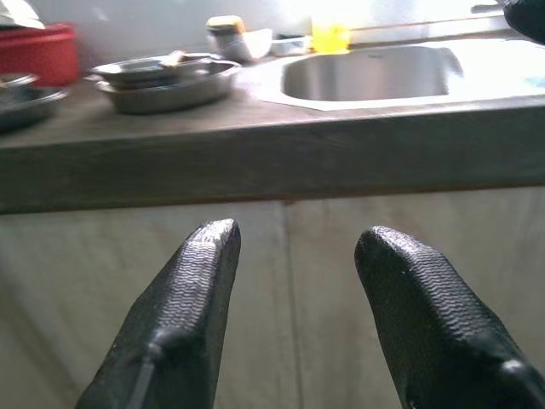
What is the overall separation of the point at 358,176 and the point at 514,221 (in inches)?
7.44

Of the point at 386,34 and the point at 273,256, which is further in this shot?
the point at 386,34

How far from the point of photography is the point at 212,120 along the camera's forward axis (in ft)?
1.187

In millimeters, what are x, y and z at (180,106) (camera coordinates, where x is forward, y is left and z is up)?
(408, 110, 114)

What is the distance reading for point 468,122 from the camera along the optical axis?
1.019ft

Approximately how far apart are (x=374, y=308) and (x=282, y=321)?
1.408 ft

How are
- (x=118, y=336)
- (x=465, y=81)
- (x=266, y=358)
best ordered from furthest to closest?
(x=465, y=81), (x=266, y=358), (x=118, y=336)

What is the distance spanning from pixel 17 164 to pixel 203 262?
0.386 meters

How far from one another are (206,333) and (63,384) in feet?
2.324

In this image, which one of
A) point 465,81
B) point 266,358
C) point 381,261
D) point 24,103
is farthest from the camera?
point 465,81

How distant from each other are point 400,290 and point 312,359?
517 mm

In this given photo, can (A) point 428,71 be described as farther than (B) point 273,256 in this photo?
Yes

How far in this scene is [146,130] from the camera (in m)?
0.352

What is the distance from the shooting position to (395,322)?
75 millimetres

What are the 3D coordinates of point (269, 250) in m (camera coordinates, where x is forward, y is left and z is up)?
(0.425, 0.006, -0.058)

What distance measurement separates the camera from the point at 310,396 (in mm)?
600

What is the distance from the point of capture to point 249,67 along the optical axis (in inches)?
25.33

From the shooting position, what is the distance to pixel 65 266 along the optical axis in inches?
18.20

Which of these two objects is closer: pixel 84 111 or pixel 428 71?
pixel 84 111

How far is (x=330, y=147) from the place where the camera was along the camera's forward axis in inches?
13.06

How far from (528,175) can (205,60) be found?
369 millimetres

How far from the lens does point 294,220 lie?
15.69 inches

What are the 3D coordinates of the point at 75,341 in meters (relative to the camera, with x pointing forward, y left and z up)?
(0.556, 0.320, -0.221)
